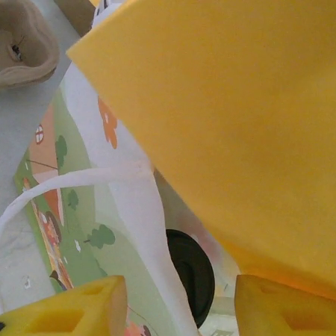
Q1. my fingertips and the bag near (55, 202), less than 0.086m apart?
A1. Nope.

